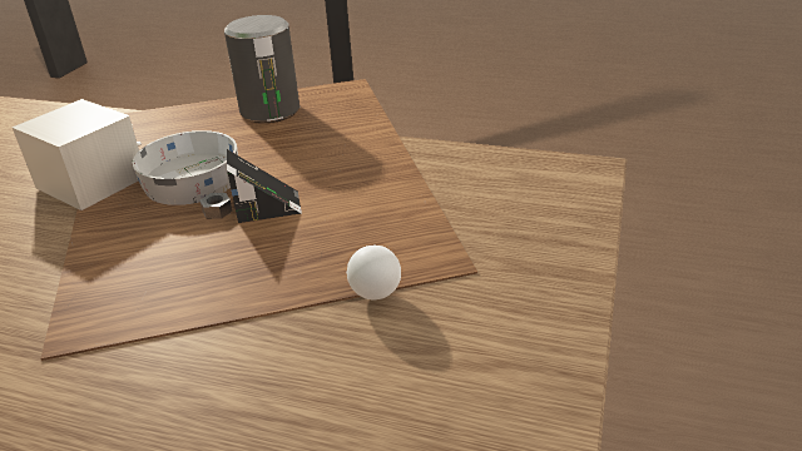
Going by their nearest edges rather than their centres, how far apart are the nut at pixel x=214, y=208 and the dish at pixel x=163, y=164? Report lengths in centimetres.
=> 1.0 centimeters
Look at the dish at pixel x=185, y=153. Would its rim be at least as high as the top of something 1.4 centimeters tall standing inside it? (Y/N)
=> Y
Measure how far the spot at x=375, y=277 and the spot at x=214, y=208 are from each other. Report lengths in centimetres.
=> 21.0 centimeters
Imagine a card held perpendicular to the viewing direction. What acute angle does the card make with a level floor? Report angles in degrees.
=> 56°
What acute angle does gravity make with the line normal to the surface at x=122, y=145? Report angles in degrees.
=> 90°
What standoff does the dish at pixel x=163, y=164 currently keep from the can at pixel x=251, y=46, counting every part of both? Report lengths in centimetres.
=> 8.5 centimeters
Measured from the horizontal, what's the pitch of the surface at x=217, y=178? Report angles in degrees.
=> 84°
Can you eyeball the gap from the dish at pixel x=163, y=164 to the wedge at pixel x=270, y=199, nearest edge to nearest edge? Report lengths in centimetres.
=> 1.8 centimeters
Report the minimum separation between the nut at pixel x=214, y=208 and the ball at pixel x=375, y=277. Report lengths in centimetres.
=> 17.1 centimeters
